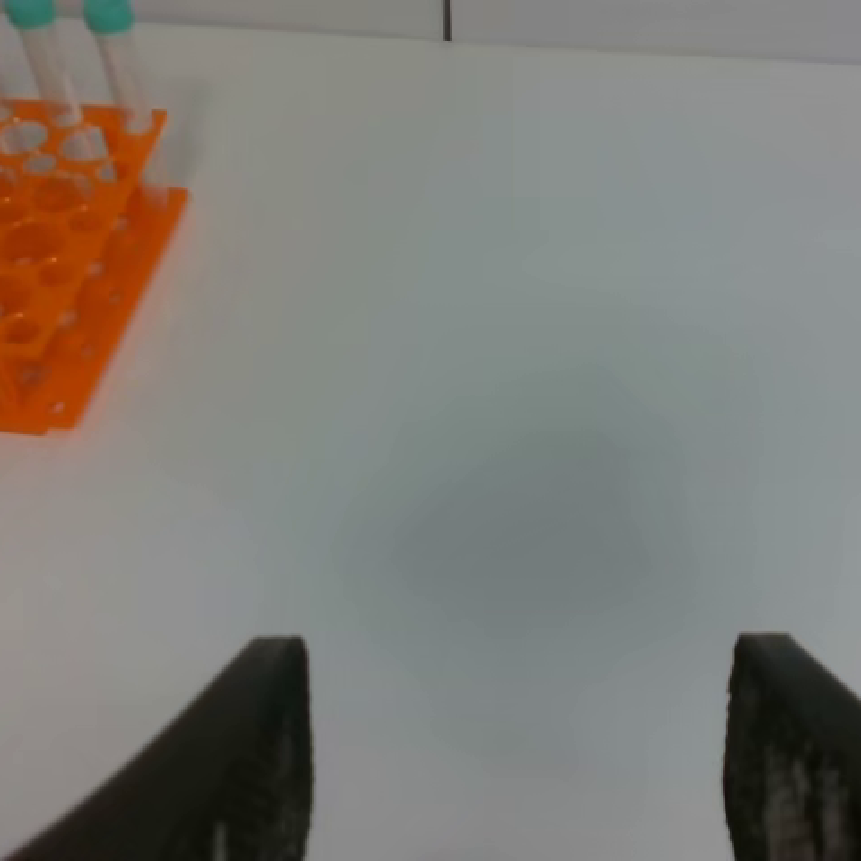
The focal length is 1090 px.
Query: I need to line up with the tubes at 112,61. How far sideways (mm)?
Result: Best guess: 153 mm to the left.
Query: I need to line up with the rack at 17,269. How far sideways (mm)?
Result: Best guess: 182 mm to the left.
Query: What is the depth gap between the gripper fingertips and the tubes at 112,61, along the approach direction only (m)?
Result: Looks like 0.410 m.
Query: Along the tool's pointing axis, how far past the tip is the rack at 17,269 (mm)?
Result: Something like 343 mm.
